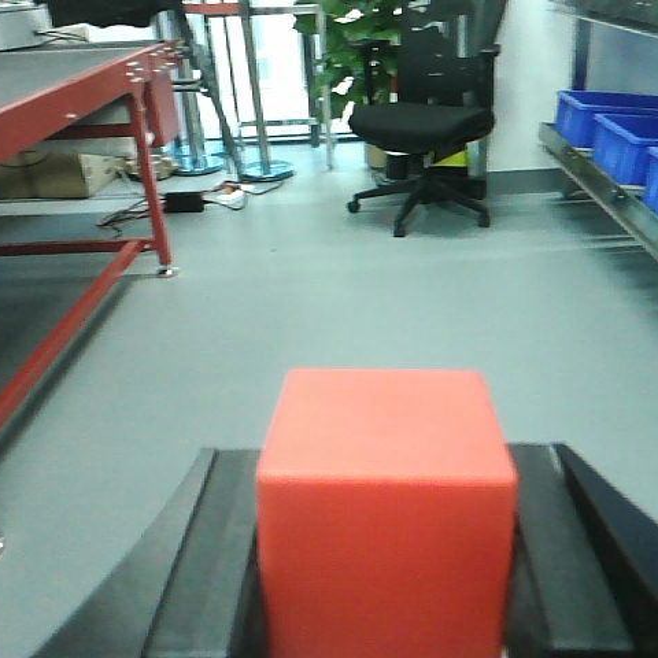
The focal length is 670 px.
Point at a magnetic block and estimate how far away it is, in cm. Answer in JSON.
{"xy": [390, 480], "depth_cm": 8.3}
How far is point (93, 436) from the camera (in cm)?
170.5
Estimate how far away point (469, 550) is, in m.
0.09
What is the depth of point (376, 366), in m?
1.92
